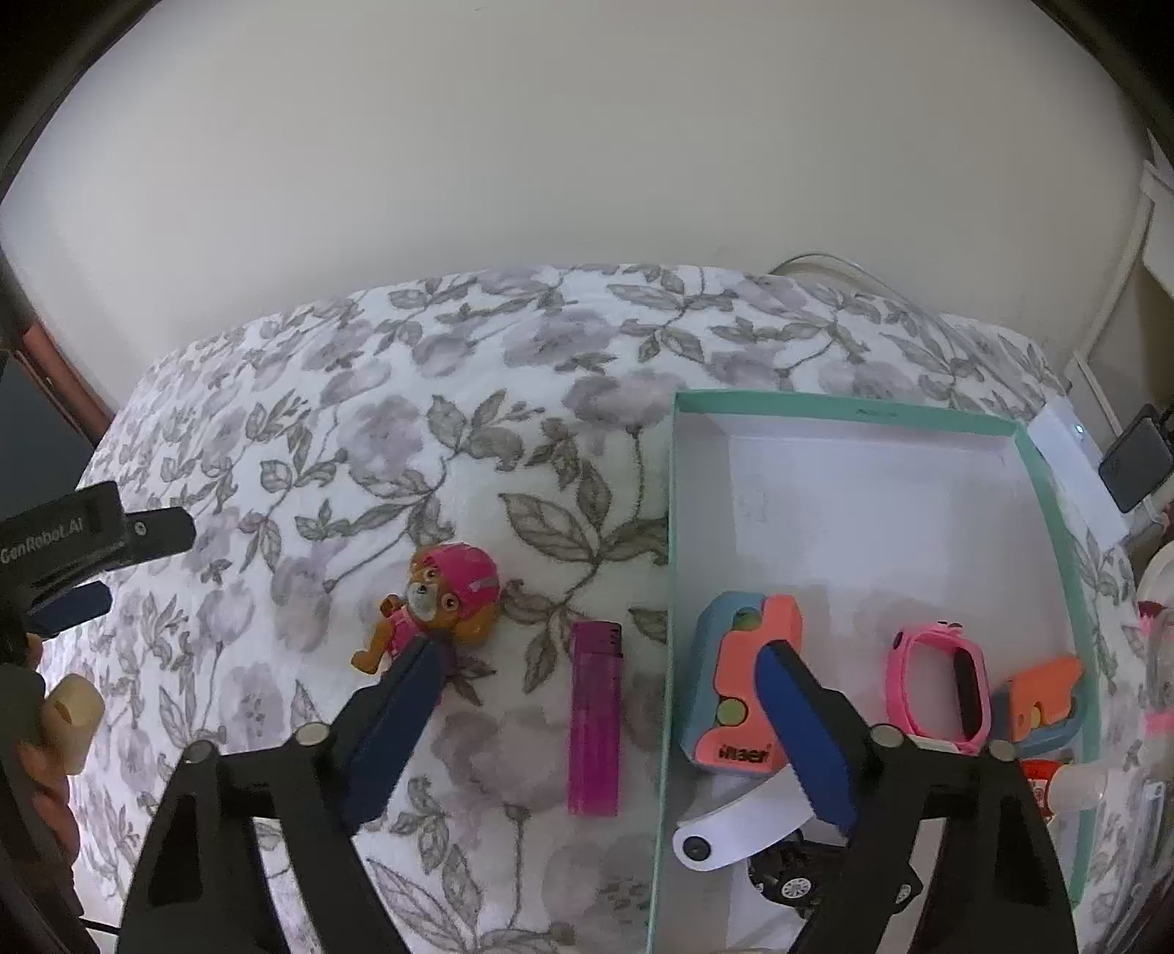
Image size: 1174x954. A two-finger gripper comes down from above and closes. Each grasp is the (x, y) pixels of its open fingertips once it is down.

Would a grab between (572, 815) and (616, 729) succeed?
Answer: No

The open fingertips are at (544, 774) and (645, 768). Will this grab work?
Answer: Yes

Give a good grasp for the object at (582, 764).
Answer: [[602, 615], [603, 826]]

